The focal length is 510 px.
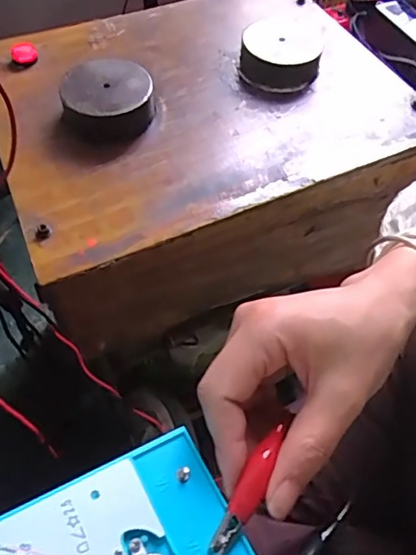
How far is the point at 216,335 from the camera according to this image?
0.795 metres

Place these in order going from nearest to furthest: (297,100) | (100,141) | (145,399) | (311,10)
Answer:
1. (100,141)
2. (297,100)
3. (311,10)
4. (145,399)

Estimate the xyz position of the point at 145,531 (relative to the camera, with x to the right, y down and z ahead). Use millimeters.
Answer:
(-25, 101, 225)

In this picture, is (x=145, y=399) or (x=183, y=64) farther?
(x=145, y=399)

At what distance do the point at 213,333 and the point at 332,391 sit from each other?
54.2cm

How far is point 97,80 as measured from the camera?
0.505 metres

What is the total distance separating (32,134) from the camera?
0.521m

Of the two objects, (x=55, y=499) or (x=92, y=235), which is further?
(x=92, y=235)

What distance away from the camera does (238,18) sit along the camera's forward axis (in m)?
0.634

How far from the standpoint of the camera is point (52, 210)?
466 millimetres

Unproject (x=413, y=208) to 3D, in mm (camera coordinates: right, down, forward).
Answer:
(142, -48, 349)

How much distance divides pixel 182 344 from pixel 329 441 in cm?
53.1

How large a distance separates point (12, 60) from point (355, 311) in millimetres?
498

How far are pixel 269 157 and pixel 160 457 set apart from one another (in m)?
0.338

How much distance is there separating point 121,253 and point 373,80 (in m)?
0.371

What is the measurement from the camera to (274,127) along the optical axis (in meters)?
0.529

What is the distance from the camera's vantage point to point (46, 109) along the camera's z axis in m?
0.531

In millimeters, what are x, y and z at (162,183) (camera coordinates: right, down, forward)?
(-43, -91, 487)

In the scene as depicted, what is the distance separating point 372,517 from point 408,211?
0.235 metres

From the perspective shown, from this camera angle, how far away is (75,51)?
59.0cm

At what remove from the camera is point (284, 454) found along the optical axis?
0.241 metres

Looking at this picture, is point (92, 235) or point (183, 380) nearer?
point (92, 235)

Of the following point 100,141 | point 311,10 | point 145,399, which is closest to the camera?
point 100,141
